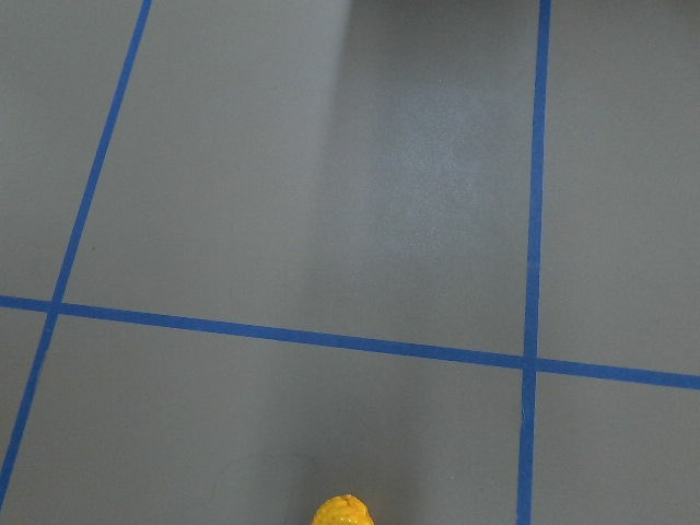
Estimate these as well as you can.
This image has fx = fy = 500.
> From the camera's point of view, is the spot at pixel (136,49) or the spot at pixel (443,377) farther away?
I'd go with the spot at pixel (136,49).
> Tell me which of the spot at pixel (609,294) and the spot at pixel (364,118) is more distant from the lens.
The spot at pixel (364,118), by depth.
> The spot at pixel (654,450) closer than the spot at pixel (201,176)? Reply YES or NO.
YES
